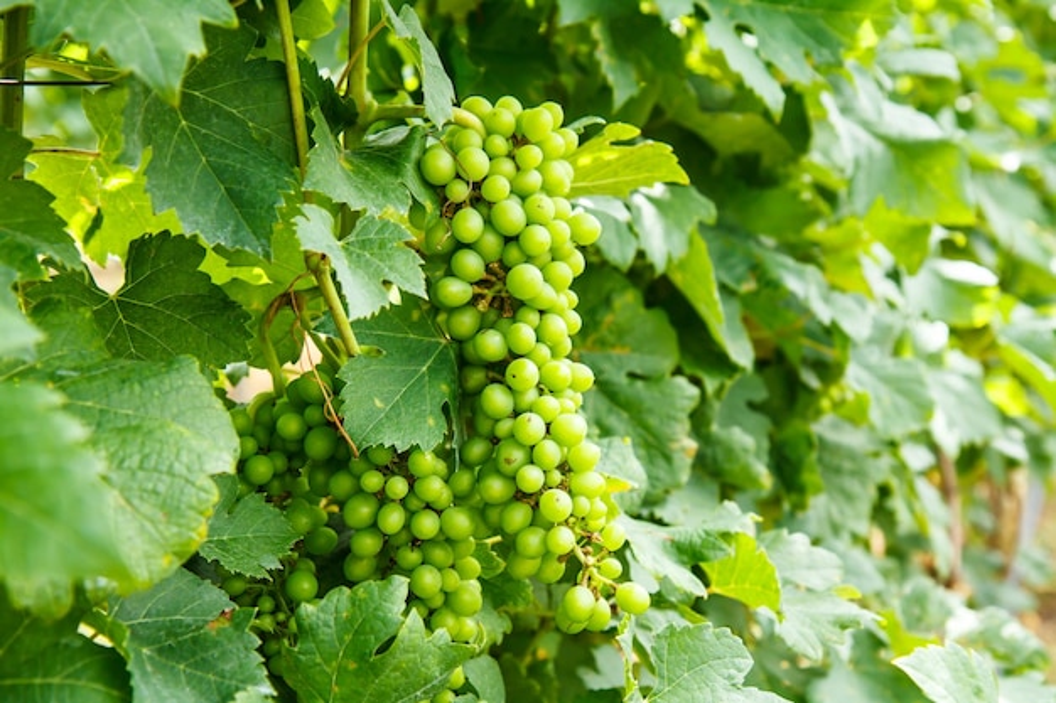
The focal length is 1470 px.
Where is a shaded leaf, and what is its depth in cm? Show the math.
Pixel: (218, 144)
Opposite edges: (211, 29), (226, 246)
Apparent span = sqrt((226 - 211)**2 + (246 - 29)**2) = 218 px
Real span ~ 8.4 cm
Depth = focal length * real span / apparent span = 1470 * 8.4 / 218 = 56.6 cm
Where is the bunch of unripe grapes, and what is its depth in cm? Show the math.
Pixel: (522, 349)
Opposite edges: (476, 96), (572, 627)
Apparent span = sqrt((572 - 476)**2 + (627 - 96)**2) = 540 px
Real span ~ 22.1 cm
Depth = focal length * real span / apparent span = 1470 * 22.1 / 540 = 60.2 cm
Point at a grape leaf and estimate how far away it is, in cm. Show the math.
Pixel: (154, 456)
Opposite edges: (139, 361), (172, 570)
Apparent span = sqrt((172 - 139)**2 + (570 - 361)**2) = 212 px
Real span ~ 7.2 cm
Depth = focal length * real span / apparent span = 1470 * 7.2 / 212 = 49.9 cm
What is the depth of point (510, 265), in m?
0.606
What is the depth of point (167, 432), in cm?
50.1
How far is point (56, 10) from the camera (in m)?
0.492
